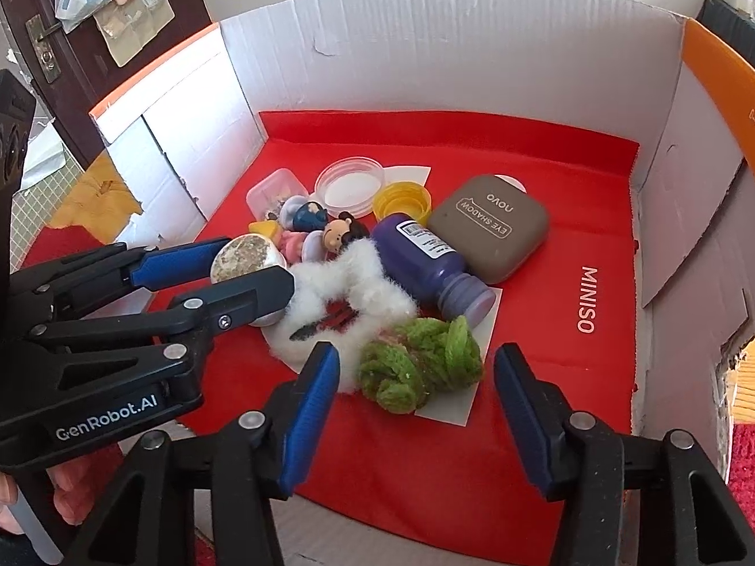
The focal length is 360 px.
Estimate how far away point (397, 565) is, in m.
0.09
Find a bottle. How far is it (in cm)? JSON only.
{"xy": [418, 260], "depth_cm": 14.1}
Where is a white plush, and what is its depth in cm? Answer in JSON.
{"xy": [354, 276], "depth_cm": 14.9}
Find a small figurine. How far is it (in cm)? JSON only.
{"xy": [345, 229], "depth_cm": 16.4}
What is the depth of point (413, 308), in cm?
13.6
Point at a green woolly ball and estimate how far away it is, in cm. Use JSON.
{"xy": [428, 356], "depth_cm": 11.8}
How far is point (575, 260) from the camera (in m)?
0.16
